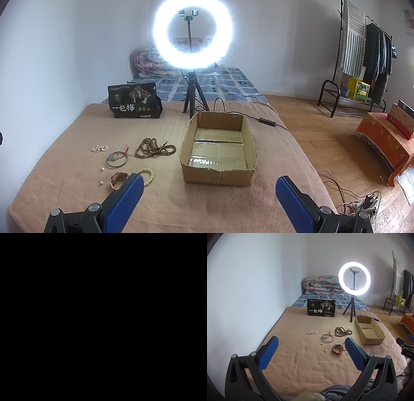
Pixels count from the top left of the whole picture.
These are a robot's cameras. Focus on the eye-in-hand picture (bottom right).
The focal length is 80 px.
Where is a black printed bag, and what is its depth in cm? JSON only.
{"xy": [321, 309], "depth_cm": 66.3}
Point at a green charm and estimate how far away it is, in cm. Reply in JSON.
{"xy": [324, 338], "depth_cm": 45.8}
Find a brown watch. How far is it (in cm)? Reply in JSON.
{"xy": [337, 348], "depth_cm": 38.1}
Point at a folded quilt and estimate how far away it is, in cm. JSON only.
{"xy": [323, 284], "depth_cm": 128.1}
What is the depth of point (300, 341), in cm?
44.1
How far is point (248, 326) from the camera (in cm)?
31.9
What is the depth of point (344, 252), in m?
1.25
